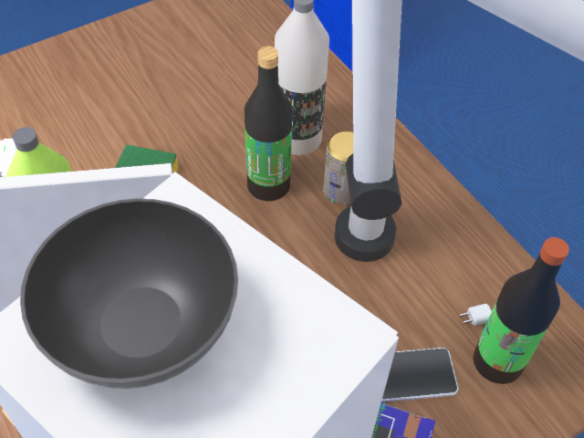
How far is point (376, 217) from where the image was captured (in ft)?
3.94

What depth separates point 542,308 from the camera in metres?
1.00

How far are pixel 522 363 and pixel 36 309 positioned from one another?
746 mm

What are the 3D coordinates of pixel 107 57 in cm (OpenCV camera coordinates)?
(-36.9, -32.4, 156.7)

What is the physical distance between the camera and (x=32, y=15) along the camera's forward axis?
8.467ft

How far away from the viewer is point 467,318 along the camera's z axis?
122.6 centimetres

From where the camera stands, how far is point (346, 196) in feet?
4.37

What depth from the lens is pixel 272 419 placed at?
1.962ft

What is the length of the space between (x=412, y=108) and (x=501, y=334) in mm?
1387

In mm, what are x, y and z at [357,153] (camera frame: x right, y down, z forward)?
(93, -93, 1119)

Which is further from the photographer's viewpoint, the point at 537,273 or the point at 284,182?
the point at 284,182

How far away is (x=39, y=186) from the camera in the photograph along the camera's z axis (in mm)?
731

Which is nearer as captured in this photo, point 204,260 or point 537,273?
point 204,260

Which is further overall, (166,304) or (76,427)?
(166,304)

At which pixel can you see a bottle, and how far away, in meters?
(304,74), 1.265 meters

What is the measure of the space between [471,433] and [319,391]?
0.58 m

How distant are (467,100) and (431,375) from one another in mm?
1401

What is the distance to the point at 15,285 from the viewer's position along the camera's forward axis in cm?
85.5
